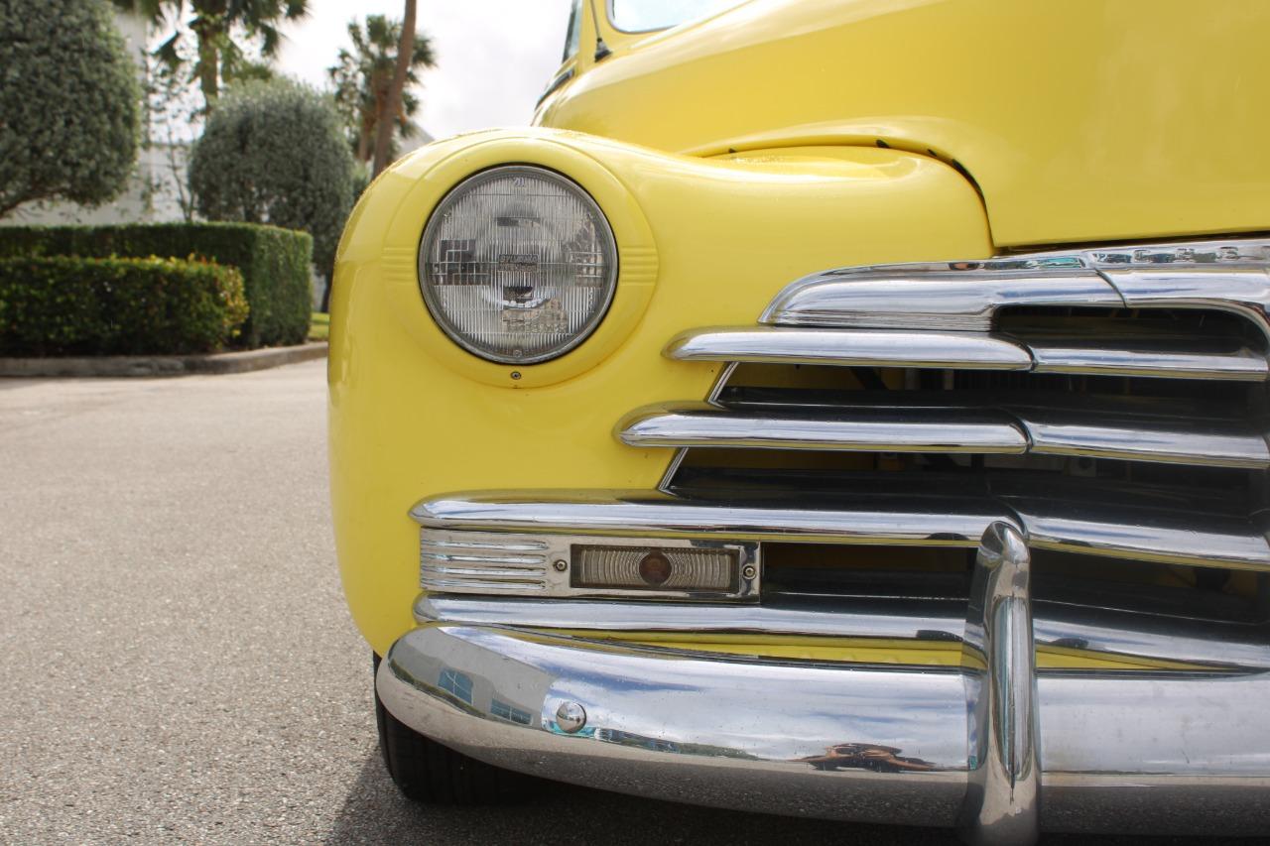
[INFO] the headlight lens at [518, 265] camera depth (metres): 1.49
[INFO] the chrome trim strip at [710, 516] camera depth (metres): 1.46
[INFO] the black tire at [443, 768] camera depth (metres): 1.73
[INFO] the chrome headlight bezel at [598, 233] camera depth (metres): 1.49
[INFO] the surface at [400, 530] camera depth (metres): 1.53
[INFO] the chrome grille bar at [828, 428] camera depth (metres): 1.45
